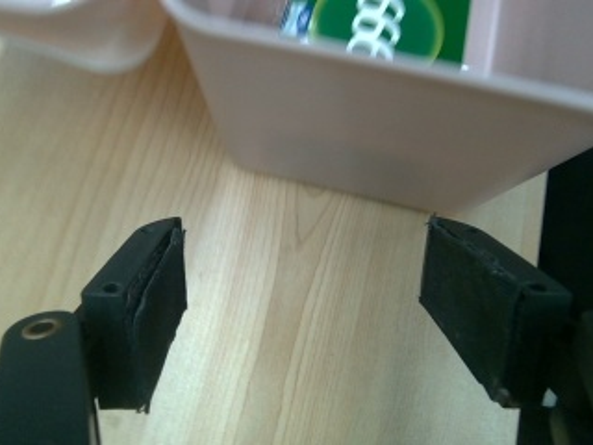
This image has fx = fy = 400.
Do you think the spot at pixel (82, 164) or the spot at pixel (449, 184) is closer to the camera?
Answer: the spot at pixel (449, 184)
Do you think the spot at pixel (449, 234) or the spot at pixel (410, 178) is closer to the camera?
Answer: the spot at pixel (449, 234)
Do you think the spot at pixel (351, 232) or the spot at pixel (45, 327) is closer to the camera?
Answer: the spot at pixel (45, 327)
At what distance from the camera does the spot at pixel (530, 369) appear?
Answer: 75 mm
